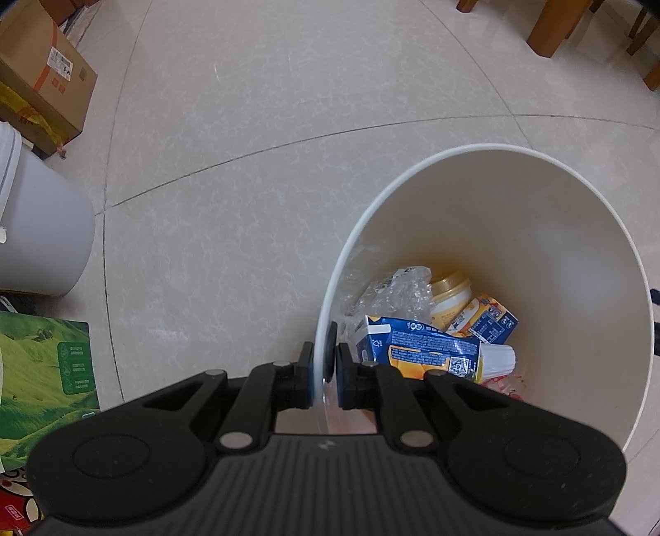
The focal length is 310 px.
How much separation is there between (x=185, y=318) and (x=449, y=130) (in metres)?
0.50

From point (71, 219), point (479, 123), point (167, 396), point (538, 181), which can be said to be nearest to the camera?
point (167, 396)

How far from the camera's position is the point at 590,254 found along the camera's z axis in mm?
165

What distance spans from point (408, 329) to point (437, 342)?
2.8 cm

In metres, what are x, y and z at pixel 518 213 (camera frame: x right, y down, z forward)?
(0.135, -0.044, 0.187)

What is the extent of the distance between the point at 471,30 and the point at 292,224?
2.152ft

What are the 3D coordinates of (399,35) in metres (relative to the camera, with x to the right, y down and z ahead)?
(0.145, -0.503, 0.484)

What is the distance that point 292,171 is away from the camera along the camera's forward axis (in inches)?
16.56

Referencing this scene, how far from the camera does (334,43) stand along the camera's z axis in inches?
18.80

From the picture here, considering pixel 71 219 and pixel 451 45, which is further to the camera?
pixel 451 45

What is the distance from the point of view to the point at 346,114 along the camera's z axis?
44.0 centimetres

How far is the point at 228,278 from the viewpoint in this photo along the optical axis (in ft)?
1.29

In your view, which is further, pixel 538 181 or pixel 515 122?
pixel 515 122

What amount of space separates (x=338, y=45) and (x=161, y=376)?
655 mm

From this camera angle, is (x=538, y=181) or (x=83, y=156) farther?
(x=83, y=156)

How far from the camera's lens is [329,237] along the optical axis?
402mm

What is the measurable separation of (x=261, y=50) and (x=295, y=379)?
0.62 metres

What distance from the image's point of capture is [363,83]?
1.490 feet

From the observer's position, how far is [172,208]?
41.6 centimetres

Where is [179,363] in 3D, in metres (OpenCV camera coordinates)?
(-0.210, 0.123, 0.374)

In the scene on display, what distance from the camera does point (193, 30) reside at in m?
0.51

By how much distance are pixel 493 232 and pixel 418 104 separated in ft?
1.12

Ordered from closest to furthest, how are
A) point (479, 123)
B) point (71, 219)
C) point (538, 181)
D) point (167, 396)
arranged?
point (167, 396) → point (538, 181) → point (71, 219) → point (479, 123)
